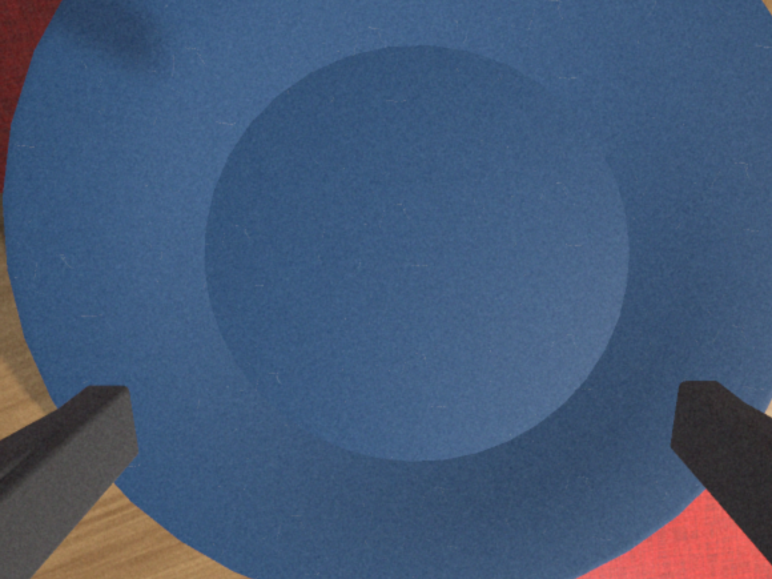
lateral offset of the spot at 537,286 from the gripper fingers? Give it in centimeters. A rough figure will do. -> Right 5 centimeters.
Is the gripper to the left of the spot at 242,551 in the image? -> No.
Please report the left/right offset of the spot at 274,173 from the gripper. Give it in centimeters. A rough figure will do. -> Left 5 centimeters.
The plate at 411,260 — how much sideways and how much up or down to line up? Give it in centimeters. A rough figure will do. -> Right 0 centimeters / up 1 centimeter.
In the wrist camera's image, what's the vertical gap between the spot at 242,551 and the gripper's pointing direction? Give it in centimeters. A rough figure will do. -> Down 10 centimeters.
